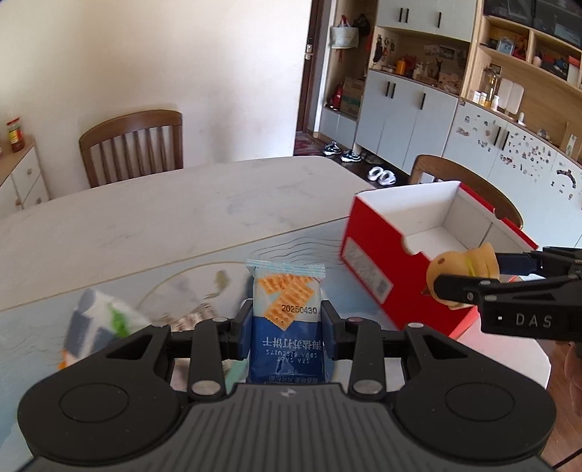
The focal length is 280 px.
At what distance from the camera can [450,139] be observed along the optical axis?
1711 millimetres

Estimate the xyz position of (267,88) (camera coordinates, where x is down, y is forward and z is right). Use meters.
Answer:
(-0.693, 1.165, -0.111)

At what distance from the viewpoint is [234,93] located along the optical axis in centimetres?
110.4

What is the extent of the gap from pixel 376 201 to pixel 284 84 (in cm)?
107.1

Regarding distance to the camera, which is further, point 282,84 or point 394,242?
point 282,84

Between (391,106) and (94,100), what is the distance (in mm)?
2186

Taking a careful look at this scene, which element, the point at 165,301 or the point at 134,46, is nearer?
the point at 165,301

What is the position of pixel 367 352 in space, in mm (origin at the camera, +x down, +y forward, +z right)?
(36, 78, 24)

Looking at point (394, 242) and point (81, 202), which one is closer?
point (394, 242)

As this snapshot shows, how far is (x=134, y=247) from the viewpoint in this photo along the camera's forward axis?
381 mm

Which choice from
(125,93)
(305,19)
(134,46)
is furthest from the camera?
(305,19)

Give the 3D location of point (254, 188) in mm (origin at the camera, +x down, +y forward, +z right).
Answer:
(-96, 553, -75)

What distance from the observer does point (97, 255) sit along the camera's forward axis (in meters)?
0.356

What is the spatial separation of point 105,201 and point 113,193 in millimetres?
30

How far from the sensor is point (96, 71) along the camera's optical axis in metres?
0.730

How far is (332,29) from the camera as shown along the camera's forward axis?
2.313 m

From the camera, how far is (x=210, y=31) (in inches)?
34.21

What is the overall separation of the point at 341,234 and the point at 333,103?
2694mm

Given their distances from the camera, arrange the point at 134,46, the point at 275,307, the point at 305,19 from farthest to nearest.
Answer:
the point at 305,19, the point at 134,46, the point at 275,307

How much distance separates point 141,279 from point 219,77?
1020 mm

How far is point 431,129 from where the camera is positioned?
183.6cm

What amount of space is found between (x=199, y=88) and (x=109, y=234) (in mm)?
884

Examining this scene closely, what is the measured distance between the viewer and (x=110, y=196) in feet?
1.583
